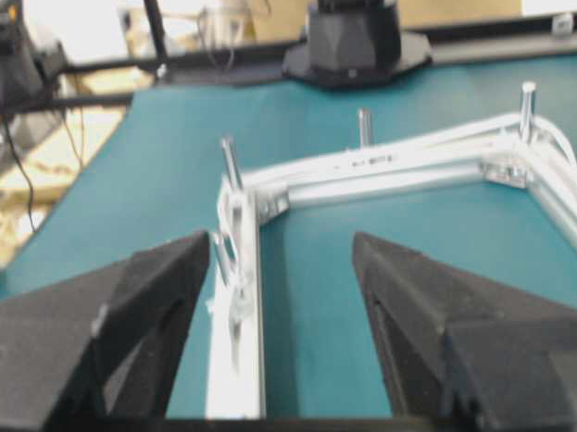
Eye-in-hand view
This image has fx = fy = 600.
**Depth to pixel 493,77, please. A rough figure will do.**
Somewhere near 72 cm.

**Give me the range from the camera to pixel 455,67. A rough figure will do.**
The camera is 75 cm from pixel 455,67.

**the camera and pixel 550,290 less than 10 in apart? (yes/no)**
No.

